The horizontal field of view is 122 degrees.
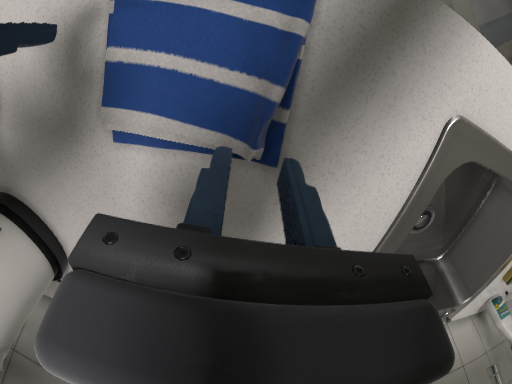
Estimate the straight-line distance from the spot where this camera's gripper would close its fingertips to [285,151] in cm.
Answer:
5.6

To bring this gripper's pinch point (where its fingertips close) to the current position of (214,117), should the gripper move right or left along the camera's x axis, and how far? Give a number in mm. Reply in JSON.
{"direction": "left", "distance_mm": 32}

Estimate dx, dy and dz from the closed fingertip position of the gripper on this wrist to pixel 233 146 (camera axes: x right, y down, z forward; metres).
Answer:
(-0.017, -0.019, 0.032)

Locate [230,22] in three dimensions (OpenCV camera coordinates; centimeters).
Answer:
(-1.7, -11.6, 13.6)

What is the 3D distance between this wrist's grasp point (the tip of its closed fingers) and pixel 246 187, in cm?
6.9

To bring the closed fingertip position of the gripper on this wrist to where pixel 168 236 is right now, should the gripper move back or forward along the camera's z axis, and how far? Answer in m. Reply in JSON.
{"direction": "back", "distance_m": 0.090}

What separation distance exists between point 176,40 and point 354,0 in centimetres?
13.3

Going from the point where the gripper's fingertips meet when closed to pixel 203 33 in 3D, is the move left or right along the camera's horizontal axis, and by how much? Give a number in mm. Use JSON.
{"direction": "left", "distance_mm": 36}

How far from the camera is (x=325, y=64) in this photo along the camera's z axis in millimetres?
157

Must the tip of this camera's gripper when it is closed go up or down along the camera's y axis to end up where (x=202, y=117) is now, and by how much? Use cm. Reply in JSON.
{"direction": "up", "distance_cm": 4.1}

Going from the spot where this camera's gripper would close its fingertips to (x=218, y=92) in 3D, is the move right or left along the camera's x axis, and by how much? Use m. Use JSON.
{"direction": "left", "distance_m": 0.027}

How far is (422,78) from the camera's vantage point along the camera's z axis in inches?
6.16

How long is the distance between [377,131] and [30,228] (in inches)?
17.00

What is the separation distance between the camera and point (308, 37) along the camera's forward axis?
0.15m

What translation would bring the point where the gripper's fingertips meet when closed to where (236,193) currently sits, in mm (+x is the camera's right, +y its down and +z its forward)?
(-18, 18, 71)

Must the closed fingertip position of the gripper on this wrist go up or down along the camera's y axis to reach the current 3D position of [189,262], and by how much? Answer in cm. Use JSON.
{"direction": "down", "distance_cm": 3.4}

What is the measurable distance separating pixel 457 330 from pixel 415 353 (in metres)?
0.89

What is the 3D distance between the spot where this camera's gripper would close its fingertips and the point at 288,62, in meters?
0.07

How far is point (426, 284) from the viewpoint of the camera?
64mm

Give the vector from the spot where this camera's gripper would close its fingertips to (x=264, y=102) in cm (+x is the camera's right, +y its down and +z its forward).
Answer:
(0.6, -4.6, 0.8)
